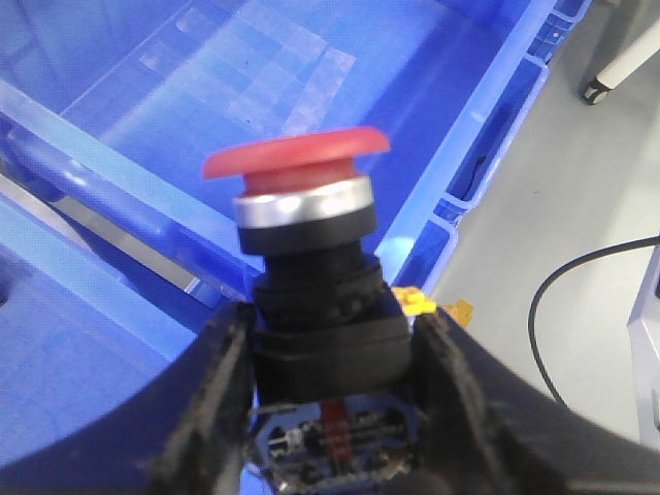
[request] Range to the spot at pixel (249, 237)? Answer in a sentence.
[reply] From the lens, the spot at pixel (249, 237) is about 11 centimeters away.
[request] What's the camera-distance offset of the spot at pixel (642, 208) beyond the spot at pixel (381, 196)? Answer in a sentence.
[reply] The depth gap between the spot at pixel (381, 196) and the farther spot at pixel (642, 208) is 93 centimeters.
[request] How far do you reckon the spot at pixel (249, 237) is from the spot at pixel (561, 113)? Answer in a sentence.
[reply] The direct distance between the spot at pixel (249, 237) and the spot at pixel (561, 113) works out to 164 centimeters.
